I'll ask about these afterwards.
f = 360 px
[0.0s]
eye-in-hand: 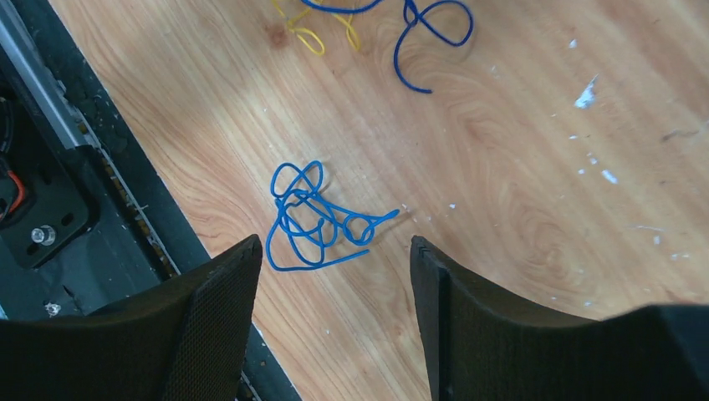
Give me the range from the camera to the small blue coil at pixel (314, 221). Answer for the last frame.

0.212m

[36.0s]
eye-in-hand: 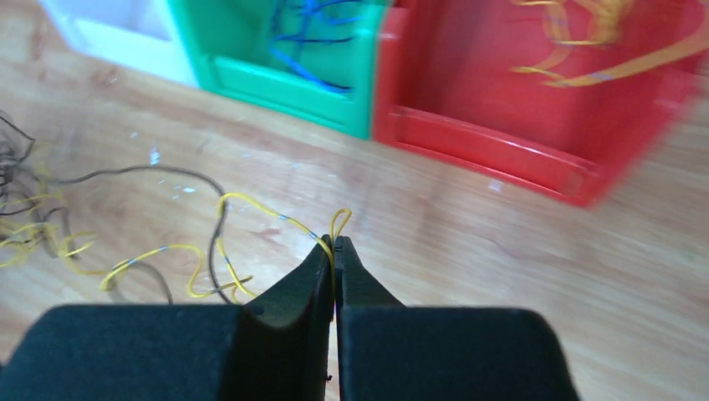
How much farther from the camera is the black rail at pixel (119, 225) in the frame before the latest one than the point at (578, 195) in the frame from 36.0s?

0.065m

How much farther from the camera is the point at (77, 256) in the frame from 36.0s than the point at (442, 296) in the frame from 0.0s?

0.204m

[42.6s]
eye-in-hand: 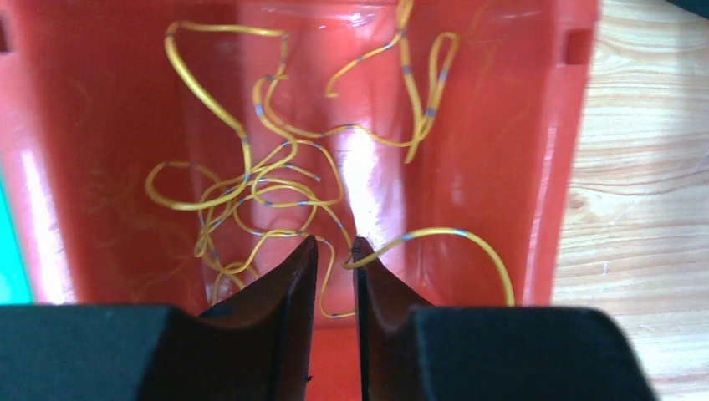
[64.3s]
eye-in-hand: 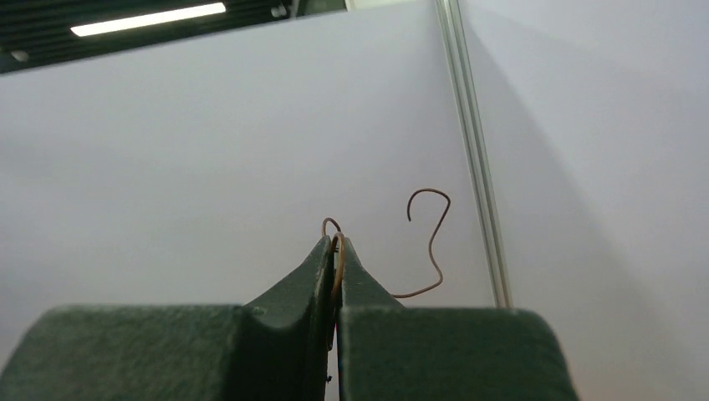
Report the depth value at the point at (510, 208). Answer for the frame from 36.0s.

0.215m

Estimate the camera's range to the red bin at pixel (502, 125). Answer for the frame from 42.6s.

0.094m

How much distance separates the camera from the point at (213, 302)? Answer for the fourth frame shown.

0.715m

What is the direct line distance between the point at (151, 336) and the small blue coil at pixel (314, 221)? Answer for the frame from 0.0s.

0.147m

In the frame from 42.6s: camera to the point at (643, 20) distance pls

0.154m

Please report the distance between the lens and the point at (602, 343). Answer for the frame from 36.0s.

0.201m

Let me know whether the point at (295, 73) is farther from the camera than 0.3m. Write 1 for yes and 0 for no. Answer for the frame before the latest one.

0

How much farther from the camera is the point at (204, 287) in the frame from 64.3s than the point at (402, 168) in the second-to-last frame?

0.555m

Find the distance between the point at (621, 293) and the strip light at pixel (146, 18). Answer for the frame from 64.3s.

3.144m

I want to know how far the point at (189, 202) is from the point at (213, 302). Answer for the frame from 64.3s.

0.206m

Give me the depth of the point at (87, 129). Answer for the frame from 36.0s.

0.301m

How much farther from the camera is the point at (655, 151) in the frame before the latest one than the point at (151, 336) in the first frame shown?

0.105m

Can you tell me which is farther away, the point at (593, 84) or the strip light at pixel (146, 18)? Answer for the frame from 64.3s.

the strip light at pixel (146, 18)

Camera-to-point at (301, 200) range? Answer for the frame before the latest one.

0.156m

